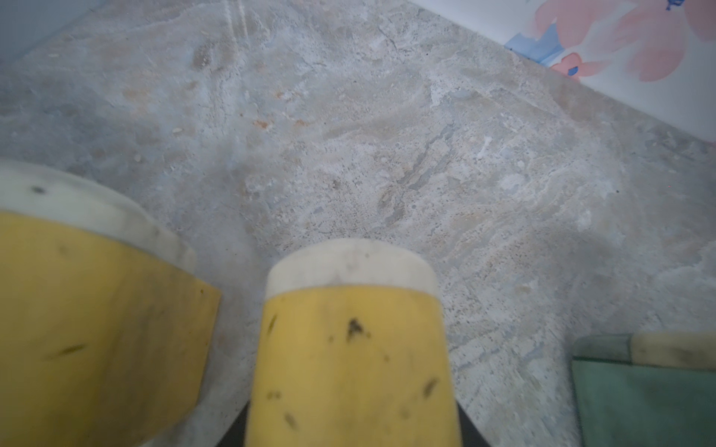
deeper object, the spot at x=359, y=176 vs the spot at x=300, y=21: The spot at x=300, y=21
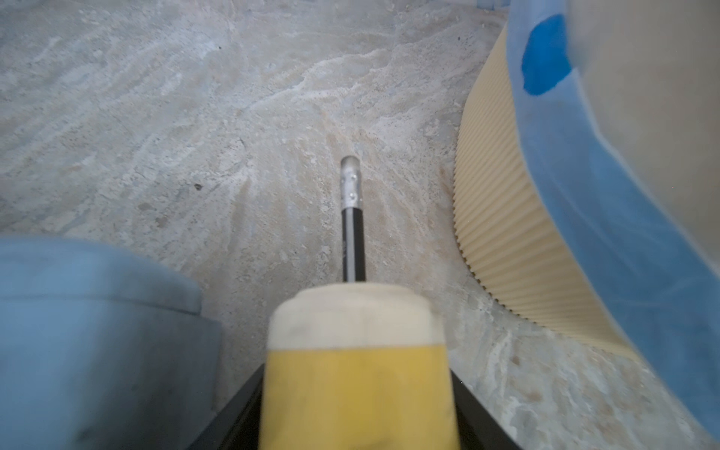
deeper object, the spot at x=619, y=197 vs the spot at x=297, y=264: The spot at x=297, y=264
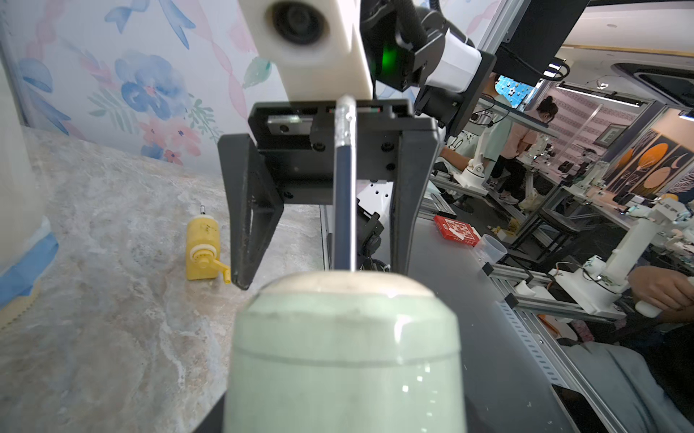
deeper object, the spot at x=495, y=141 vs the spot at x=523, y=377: The spot at x=495, y=141
